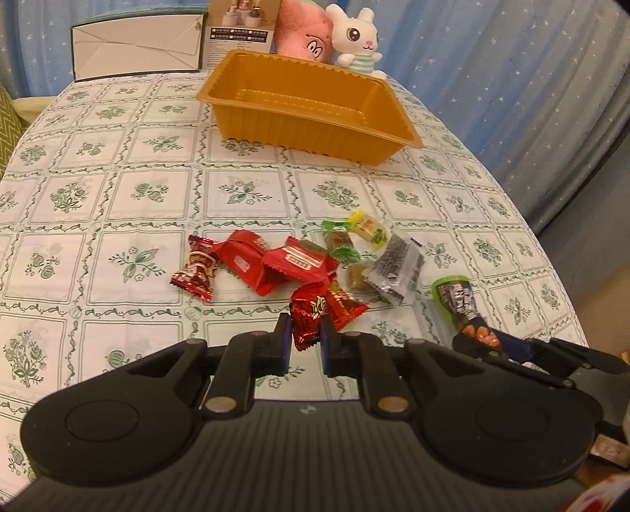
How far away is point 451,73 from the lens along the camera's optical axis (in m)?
0.723

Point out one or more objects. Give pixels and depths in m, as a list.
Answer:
- small red shiny candy (309, 319): 0.143 m

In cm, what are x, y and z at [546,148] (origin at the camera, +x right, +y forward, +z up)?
(93.6, 81.3, 39.2)

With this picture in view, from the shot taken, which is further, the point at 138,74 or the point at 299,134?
the point at 138,74

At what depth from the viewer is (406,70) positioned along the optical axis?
2.448ft

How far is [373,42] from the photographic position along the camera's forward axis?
48.2 centimetres

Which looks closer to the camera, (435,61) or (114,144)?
(114,144)

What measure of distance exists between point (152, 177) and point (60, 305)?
0.533ft

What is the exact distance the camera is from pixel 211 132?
0.337m

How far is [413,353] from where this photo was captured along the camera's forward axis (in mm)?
85

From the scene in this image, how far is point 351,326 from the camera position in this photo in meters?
0.229

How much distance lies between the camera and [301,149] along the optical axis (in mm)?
351

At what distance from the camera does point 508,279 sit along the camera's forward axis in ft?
1.019

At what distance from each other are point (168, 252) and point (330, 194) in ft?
0.588

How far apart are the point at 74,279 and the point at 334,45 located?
0.578 metres

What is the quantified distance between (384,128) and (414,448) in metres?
0.424

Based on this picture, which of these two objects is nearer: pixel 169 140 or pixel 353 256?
pixel 353 256

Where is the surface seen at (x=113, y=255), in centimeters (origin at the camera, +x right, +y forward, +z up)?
(-16.5, 21.1, -0.5)
